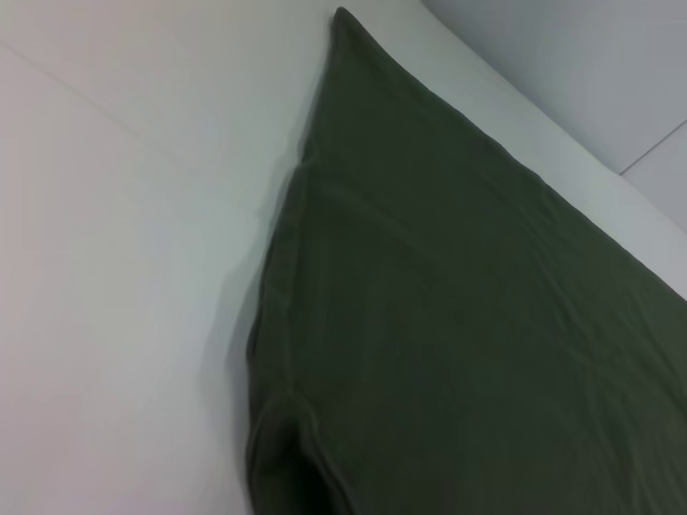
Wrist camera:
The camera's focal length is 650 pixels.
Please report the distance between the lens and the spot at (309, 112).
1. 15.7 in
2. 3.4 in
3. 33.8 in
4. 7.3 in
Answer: 1. 15.7 in
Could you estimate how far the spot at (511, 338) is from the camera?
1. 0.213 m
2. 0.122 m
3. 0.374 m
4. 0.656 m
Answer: 3. 0.374 m
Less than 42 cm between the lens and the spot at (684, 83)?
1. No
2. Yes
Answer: 1. No
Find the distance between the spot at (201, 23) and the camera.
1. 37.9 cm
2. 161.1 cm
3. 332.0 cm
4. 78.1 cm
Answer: 1. 37.9 cm
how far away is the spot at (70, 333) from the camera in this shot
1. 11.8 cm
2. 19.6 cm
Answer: 2. 19.6 cm
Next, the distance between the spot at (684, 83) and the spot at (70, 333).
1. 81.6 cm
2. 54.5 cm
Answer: 1. 81.6 cm
